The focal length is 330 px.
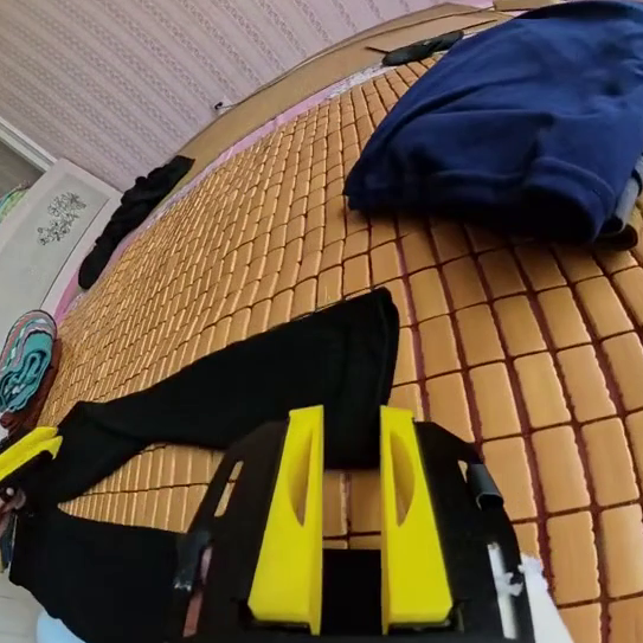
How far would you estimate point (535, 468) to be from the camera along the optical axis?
0.385 ft

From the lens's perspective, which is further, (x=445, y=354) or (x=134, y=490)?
(x=134, y=490)

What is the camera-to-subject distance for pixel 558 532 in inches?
3.77

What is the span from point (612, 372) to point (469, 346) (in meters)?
0.08

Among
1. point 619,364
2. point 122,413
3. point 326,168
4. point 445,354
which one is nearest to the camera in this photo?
point 619,364

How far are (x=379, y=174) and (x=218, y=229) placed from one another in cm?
31.0

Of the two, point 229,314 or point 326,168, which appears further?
point 326,168

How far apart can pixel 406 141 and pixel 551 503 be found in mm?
258

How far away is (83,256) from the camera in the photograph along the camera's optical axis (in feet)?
4.97

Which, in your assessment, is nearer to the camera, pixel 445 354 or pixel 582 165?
pixel 582 165

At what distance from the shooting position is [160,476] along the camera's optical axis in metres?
0.26

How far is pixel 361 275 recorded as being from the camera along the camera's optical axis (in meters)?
0.25

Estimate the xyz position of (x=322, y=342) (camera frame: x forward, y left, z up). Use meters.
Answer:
(0.225, -0.001, -0.014)

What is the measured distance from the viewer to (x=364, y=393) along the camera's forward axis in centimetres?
18.6

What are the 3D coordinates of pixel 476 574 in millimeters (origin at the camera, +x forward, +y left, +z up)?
(49, -31, -50)

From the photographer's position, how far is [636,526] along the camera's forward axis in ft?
0.25

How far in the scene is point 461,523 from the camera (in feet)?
0.20

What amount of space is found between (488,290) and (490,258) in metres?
0.03

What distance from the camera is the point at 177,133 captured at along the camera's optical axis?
5.344ft

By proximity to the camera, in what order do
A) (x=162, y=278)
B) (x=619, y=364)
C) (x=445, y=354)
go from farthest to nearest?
(x=162, y=278)
(x=445, y=354)
(x=619, y=364)

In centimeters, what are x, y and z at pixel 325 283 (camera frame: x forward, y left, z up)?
(27.1, -0.3, 3.1)

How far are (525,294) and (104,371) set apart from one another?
60.5 centimetres

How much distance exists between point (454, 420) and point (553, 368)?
58mm
